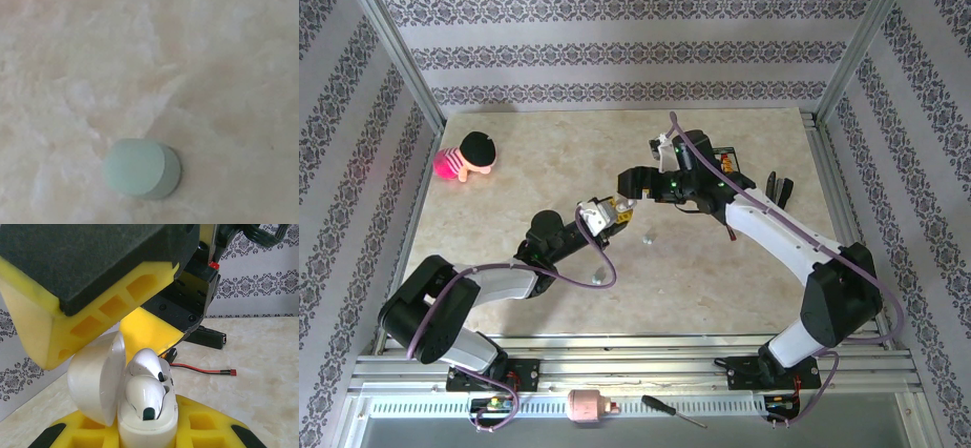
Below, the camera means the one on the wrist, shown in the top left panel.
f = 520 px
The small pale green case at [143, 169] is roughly 4.0 cm across.
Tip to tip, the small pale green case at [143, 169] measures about 5.9 cm.
